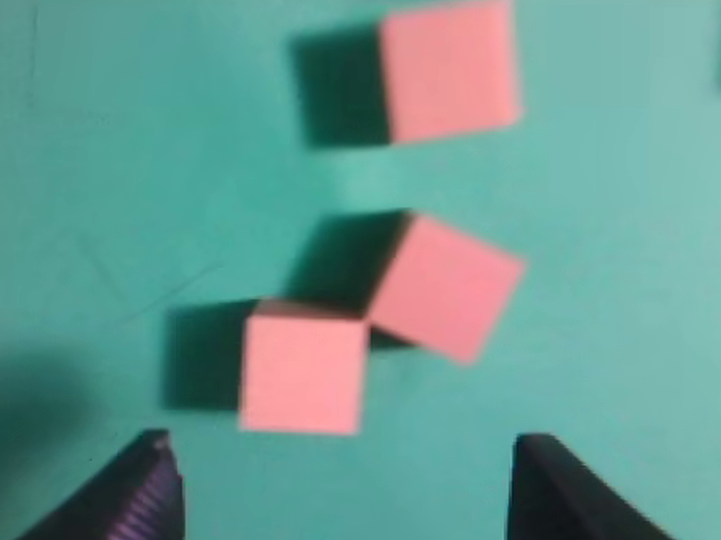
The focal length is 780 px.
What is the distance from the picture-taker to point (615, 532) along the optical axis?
0.288 ft

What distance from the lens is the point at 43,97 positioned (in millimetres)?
220

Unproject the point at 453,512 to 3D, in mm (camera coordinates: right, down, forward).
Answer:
(29, 77, 249)

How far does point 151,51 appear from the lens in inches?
8.66

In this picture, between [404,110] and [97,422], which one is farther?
[97,422]

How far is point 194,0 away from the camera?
0.219m

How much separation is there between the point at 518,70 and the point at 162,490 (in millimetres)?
172

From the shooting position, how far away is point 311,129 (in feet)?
0.740

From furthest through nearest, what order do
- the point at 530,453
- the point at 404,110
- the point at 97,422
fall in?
the point at 97,422
the point at 404,110
the point at 530,453

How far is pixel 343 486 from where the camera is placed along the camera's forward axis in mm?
246

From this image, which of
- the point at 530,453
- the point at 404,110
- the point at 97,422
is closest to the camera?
the point at 530,453

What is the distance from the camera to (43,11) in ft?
0.712

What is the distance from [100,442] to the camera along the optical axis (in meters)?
0.237

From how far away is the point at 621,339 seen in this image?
0.243m

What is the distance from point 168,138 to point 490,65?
94 mm

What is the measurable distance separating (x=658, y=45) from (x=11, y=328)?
0.208m

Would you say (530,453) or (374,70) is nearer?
(530,453)

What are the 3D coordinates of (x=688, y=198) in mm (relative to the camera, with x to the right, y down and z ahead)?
(99, -22, 237)

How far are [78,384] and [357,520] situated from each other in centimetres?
9.6

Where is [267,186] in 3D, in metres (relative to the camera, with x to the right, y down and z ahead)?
(-0.028, -0.025, 0.227)

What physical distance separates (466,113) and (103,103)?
104 mm

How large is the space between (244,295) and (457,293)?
0.214 ft

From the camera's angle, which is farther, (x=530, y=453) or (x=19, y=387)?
(x=19, y=387)
